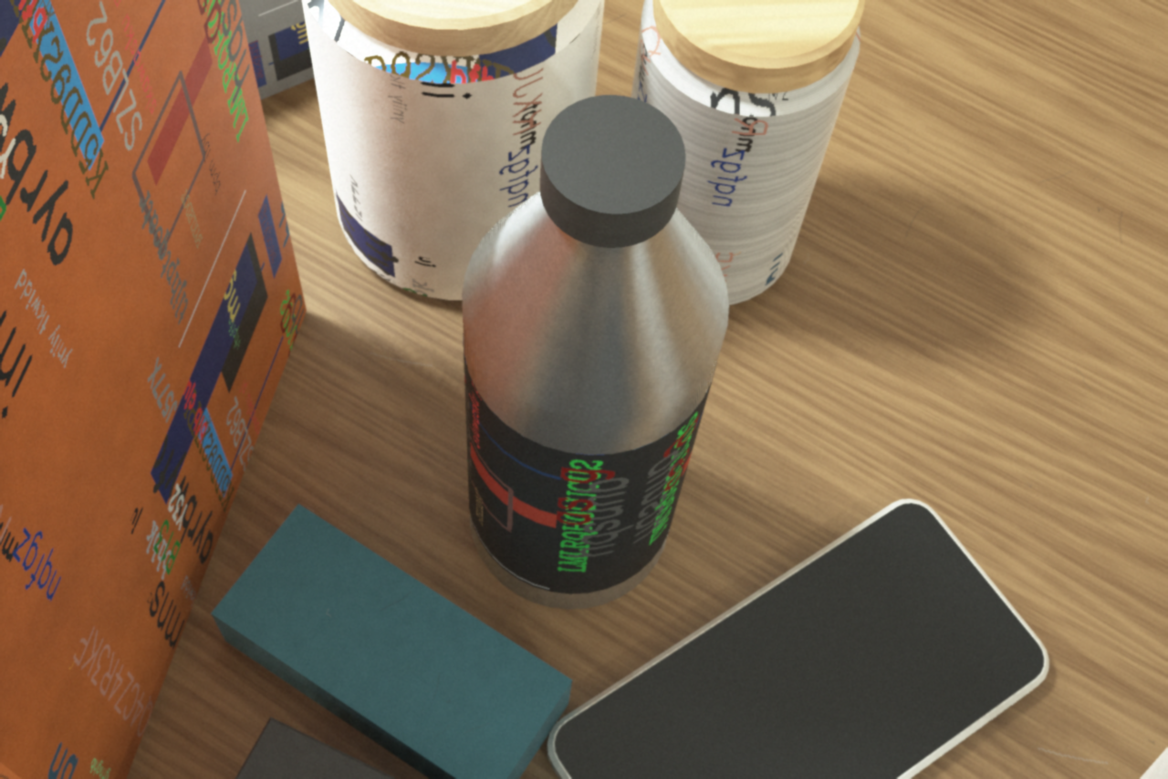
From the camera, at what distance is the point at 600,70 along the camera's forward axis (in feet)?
1.877

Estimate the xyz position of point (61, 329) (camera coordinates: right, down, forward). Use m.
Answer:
(-0.111, -0.013, 0.321)

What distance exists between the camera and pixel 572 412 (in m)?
0.352

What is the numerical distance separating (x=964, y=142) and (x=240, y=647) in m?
0.318

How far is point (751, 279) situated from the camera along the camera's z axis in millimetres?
511

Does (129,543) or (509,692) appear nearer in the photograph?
(129,543)

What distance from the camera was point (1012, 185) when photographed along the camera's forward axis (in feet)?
1.833

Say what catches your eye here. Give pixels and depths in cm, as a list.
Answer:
- phone (821, 670): 46.3 cm
- bottle (589, 359): 34.2 cm

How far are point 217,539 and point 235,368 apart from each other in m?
0.060

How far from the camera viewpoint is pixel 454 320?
0.520 meters

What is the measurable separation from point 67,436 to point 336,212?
21.4cm

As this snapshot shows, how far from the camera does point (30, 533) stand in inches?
13.04

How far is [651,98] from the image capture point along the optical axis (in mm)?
444

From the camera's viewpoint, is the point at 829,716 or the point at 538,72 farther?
the point at 829,716

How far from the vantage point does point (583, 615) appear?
0.475 m

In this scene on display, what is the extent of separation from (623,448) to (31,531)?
137mm

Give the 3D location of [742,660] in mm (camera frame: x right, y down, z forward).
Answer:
(48, 83, 463)

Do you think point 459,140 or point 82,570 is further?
point 459,140
